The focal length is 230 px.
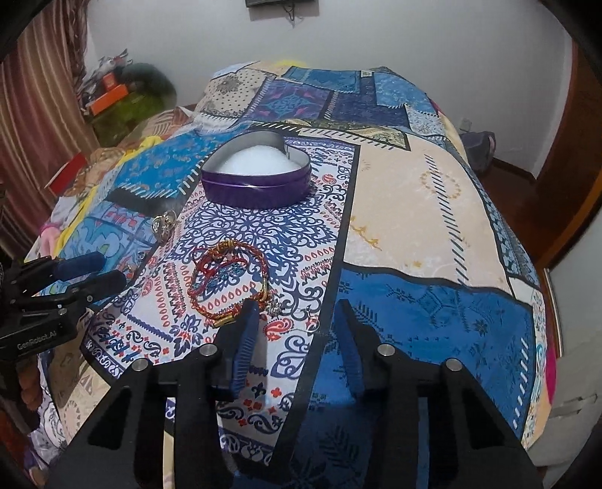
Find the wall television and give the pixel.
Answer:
(282, 0)

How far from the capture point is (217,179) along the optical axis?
0.186 m

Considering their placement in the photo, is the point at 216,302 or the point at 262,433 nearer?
the point at 262,433

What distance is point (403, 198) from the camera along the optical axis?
0.697ft

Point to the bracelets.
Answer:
[230,282]

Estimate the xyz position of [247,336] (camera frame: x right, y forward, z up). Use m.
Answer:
(-0.020, 0.093, -0.037)

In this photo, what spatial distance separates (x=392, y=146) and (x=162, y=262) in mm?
313

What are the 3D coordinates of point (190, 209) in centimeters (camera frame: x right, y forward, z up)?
(-10.7, 22.2, 4.1)

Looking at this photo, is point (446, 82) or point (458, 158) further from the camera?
point (446, 82)

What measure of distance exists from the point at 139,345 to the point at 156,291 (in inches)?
1.74

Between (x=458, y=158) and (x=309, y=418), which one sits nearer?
(x=309, y=418)

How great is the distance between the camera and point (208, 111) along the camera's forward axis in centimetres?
49.5

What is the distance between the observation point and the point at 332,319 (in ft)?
0.408

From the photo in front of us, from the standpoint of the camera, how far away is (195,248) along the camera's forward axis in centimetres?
17.1

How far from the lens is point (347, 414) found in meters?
0.079

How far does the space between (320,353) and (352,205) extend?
0.460ft

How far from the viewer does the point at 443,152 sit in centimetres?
29.2

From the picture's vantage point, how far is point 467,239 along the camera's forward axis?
6.77 inches

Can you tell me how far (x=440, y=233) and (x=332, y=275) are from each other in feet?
0.376
